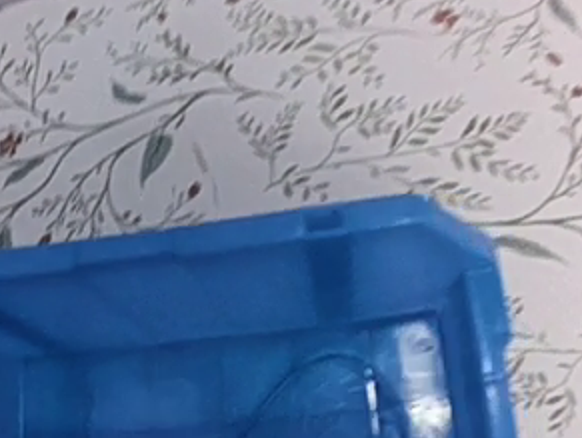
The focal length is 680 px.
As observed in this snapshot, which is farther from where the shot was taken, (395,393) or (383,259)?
(395,393)

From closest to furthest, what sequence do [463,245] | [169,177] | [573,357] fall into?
[463,245] → [573,357] → [169,177]

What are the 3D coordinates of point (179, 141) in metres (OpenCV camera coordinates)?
(-0.059, -0.042, 0.358)

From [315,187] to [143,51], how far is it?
13.4 centimetres

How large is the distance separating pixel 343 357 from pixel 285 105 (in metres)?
0.137

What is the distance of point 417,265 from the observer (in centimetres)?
24.7

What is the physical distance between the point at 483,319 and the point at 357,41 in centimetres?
18.4

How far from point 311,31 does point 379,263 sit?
184 mm

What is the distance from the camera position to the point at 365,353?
0.305 meters

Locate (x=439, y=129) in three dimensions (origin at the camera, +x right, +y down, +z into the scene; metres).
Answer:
(0.077, -0.046, 0.345)

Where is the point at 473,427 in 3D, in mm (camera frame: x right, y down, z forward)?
(74, 83, 260)

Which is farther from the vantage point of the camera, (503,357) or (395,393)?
(395,393)

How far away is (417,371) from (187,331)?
0.105 meters

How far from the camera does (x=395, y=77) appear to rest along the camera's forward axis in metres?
0.360

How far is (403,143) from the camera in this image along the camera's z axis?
1.130 ft

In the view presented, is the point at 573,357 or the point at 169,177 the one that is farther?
the point at 169,177

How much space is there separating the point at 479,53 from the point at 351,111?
0.081 m

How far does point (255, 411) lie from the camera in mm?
300

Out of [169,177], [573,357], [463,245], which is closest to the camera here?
[463,245]

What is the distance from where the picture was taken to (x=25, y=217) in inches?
13.81

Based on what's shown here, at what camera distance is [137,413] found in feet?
0.998

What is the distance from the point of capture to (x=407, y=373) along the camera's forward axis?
30.0 cm

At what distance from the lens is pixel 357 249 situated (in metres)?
0.225
